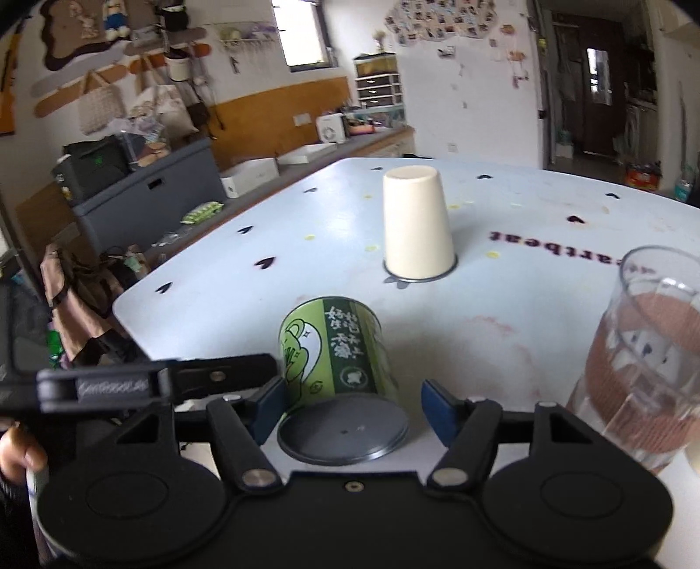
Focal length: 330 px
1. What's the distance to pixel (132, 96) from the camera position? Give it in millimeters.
I'd say 1167 mm.
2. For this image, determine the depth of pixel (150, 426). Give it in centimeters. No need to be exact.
Roughly 7 cm.
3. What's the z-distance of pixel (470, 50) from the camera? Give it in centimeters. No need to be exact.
Pixel (470, 50) sits about 174 cm away.
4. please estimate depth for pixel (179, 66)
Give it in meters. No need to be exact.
Somewhere near 1.29 m.
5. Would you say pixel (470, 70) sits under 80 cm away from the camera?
nope
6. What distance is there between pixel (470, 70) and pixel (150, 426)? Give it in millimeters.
2663 mm or so.
